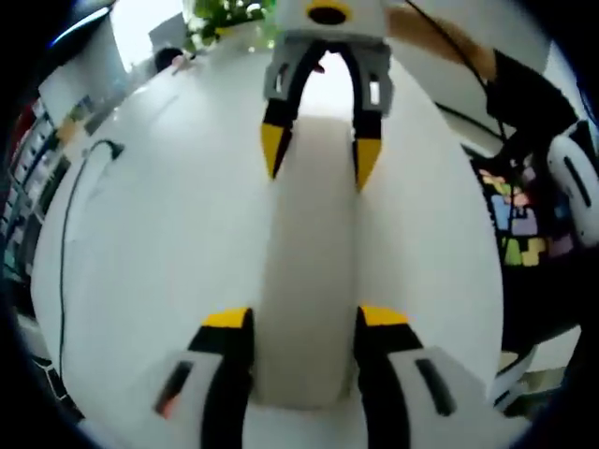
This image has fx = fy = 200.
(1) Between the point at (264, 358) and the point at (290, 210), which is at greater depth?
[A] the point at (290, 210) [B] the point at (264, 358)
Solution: A
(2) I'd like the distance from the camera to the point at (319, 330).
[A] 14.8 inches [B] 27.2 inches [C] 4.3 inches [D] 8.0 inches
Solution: C
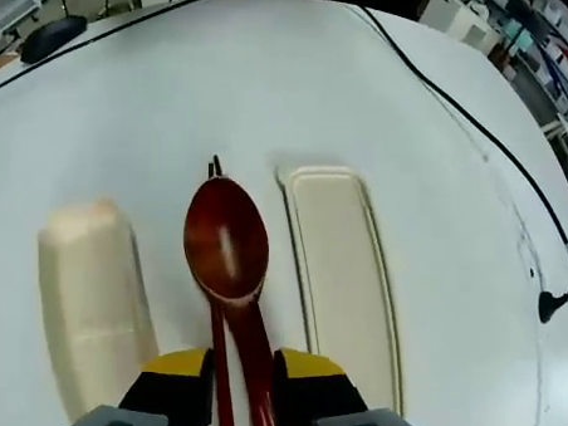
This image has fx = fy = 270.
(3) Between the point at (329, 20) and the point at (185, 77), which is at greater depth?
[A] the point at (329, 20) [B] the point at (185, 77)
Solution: A
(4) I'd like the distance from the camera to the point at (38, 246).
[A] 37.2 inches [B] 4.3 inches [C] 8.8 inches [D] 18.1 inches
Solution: B
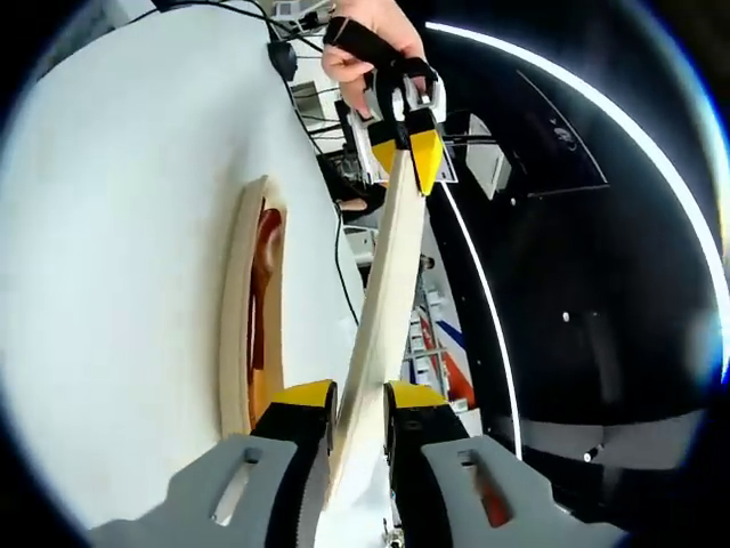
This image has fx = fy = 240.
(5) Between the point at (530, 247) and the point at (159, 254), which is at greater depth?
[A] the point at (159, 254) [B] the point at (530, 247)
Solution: B
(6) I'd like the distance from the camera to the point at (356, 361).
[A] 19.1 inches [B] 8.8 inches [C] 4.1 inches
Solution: C
